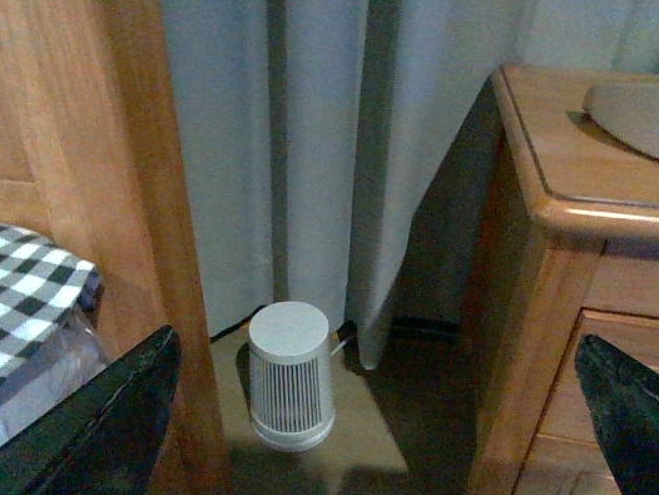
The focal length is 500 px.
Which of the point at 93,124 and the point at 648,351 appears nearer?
the point at 93,124

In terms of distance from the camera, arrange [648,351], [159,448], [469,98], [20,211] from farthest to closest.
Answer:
[469,98]
[648,351]
[20,211]
[159,448]

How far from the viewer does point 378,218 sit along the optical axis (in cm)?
74.9

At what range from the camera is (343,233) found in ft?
2.65

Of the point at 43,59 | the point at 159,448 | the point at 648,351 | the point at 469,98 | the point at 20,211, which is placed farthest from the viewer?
the point at 469,98

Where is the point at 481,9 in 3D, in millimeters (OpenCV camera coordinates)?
(192, -300, 623)

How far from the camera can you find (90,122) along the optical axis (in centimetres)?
25.3

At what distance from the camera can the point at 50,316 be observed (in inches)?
9.82

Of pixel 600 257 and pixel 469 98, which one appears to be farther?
pixel 469 98

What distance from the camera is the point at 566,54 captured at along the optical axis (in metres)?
0.63

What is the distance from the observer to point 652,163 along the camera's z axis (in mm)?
390

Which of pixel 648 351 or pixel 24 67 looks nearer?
pixel 24 67

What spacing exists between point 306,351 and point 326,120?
1.085ft

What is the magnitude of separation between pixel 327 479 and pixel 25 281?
587 millimetres

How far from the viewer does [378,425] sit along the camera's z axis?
2.715 feet

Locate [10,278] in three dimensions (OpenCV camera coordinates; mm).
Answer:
(-173, 17, 270)

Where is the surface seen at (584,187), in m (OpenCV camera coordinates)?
(0.180, -0.043, 0.350)

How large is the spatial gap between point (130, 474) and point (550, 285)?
35.7cm

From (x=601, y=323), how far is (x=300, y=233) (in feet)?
1.60

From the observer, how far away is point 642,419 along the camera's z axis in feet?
0.27

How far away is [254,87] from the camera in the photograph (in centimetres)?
69.6

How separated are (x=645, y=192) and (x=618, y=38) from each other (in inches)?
14.85

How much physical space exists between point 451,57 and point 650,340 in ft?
1.43
